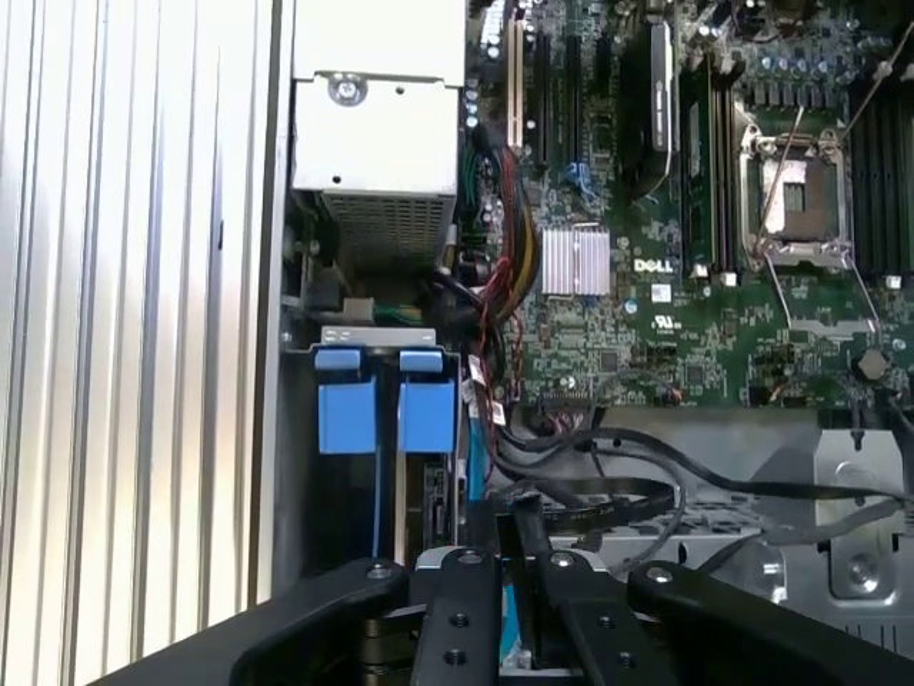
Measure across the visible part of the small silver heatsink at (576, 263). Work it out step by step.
True size ≈ 4.6 cm
Endpoints: (576, 225), (576, 295)
Apparent size = 295 − 225 = 70 px
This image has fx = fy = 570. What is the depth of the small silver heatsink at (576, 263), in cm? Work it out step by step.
Distance from the camera = focal length × true size / apparent size = 570 × 4.6 / 70 = 37.5 cm
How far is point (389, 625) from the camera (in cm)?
9.5
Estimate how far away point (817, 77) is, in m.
0.392
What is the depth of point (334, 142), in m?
0.212
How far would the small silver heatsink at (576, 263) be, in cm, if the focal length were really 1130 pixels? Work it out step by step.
Distance from the camera = focal length × true size / apparent size = 1130 × 4.6 / 70 = 74.3 cm
